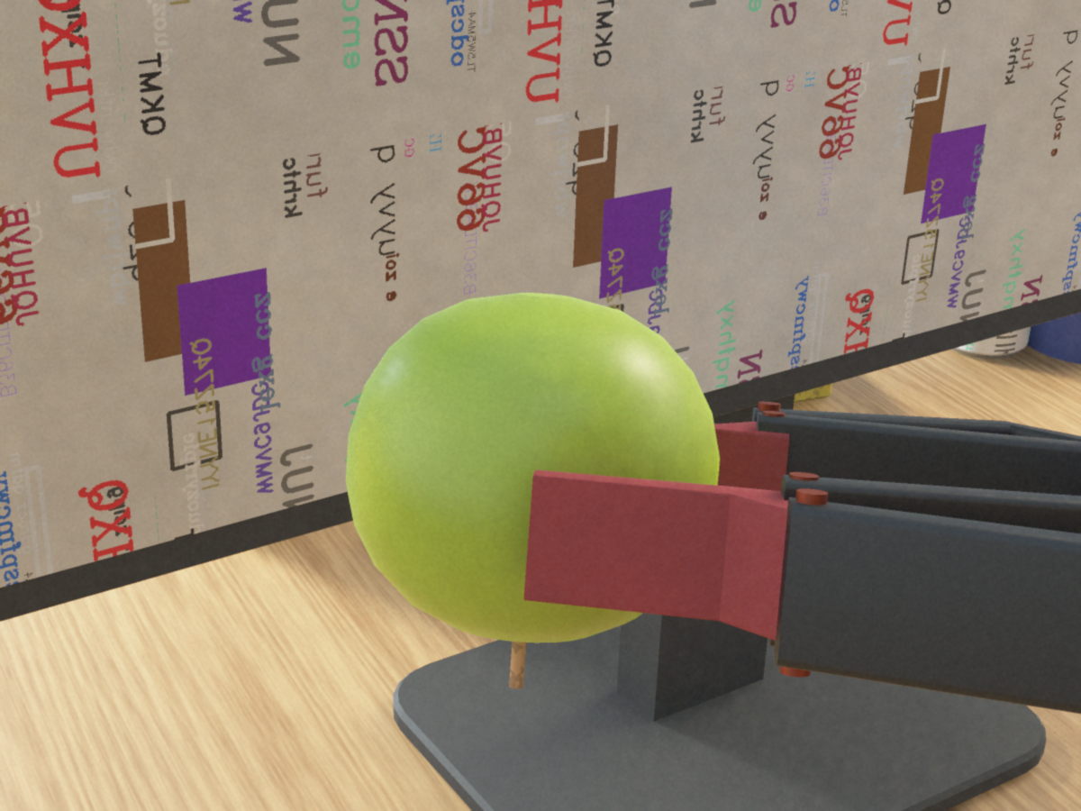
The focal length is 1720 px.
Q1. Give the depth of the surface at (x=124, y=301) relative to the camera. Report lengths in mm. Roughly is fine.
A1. approx. 463 mm

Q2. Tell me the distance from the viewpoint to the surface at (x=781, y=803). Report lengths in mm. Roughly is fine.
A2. approx. 630 mm

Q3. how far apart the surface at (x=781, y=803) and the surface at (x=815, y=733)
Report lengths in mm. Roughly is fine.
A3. approx. 45 mm

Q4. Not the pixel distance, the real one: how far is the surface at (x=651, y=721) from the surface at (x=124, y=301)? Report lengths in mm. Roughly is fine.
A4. approx. 301 mm

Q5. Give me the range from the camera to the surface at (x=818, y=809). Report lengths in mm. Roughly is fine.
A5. approx. 628 mm

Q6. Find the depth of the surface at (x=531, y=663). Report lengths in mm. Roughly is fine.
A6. approx. 703 mm

